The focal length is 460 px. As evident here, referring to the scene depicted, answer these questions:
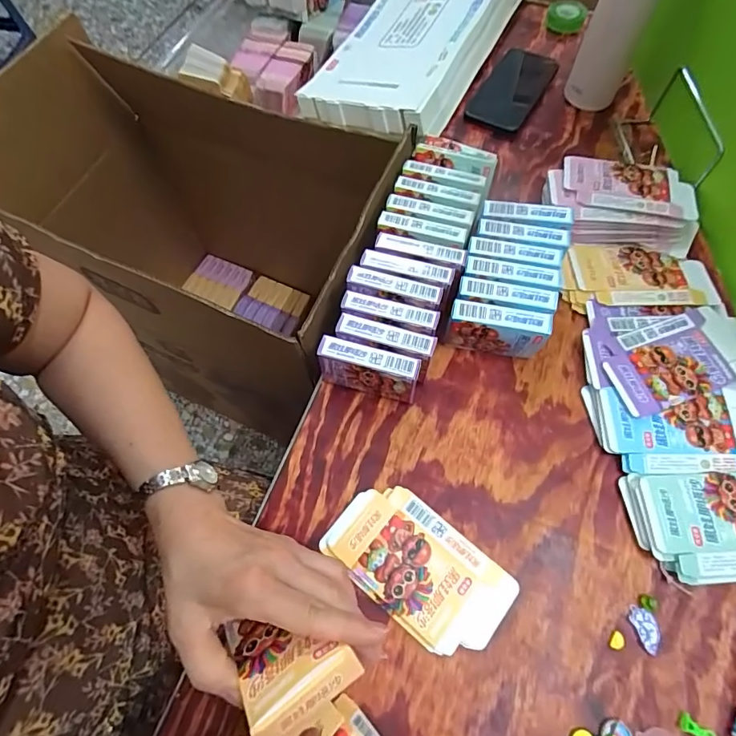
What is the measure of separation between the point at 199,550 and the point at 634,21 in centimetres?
75.8

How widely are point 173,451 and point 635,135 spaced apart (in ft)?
2.271

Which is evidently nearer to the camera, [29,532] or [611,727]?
[29,532]

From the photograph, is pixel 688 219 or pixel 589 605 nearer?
pixel 589 605

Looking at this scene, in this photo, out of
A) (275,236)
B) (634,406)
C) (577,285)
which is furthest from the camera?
(275,236)

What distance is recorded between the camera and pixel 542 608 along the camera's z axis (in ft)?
1.283

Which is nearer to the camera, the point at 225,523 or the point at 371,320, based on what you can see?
the point at 225,523

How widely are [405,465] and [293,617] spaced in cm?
19.8

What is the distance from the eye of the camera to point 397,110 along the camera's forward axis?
58.0cm

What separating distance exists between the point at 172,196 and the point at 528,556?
999 millimetres

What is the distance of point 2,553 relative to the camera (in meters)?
0.216

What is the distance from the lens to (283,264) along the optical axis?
43.87 inches

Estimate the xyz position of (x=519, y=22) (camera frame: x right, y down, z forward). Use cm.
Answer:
(23.2, -52.8, 70.8)

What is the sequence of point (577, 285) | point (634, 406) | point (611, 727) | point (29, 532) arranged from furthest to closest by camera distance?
point (577, 285) → point (634, 406) → point (611, 727) → point (29, 532)

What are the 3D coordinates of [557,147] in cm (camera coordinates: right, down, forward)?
(25.1, -29.2, 61.2)

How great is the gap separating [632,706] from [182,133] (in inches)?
38.69

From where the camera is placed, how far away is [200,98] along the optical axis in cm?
64.3

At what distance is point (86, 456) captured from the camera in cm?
44.1

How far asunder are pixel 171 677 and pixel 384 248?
44.6 cm

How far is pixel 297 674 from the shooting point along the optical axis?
26.0 cm

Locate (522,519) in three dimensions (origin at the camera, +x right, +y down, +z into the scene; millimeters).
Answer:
(141, 138, 422)

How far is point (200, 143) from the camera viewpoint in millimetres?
829

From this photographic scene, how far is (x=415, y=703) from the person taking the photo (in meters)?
0.364
